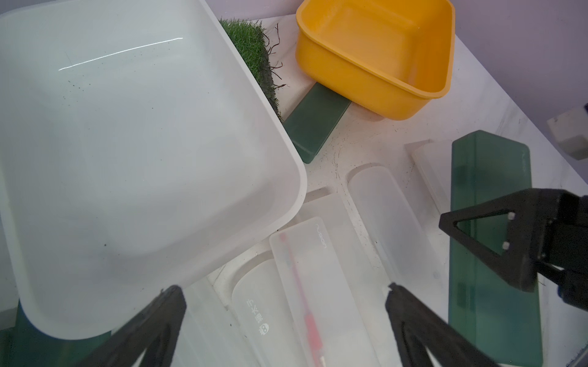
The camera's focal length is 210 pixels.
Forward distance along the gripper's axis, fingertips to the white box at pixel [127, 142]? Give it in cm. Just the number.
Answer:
20.3
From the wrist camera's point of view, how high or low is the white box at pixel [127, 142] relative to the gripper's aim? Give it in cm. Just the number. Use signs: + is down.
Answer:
-0.7
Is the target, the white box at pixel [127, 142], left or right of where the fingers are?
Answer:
left
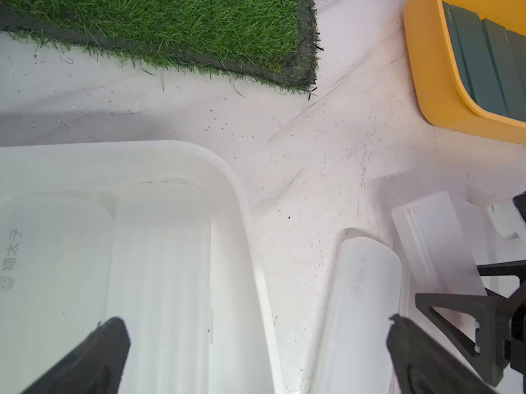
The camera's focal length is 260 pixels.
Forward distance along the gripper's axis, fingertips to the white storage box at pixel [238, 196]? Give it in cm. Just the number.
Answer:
10.9
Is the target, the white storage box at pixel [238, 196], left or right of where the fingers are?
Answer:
left
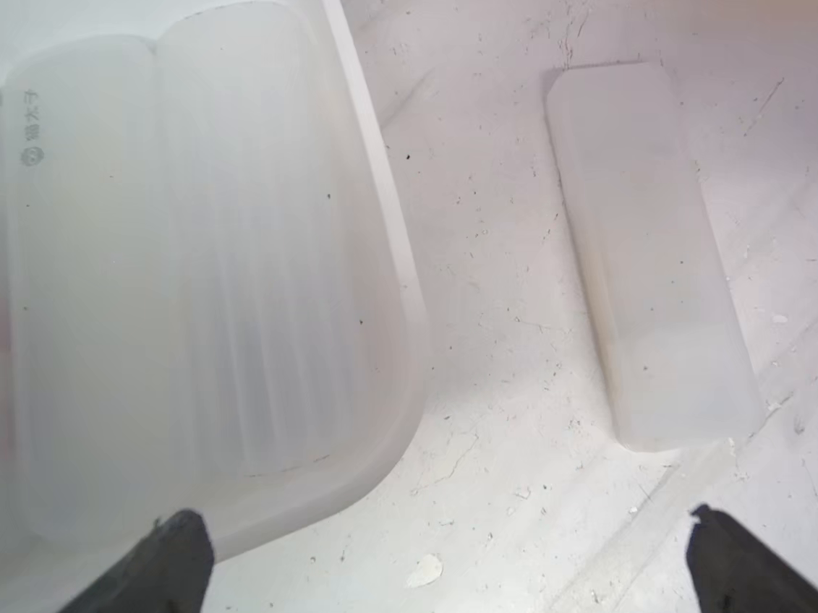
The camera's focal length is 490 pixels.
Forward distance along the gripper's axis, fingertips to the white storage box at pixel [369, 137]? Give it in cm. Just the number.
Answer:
13.8
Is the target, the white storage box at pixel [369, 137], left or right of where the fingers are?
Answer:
left
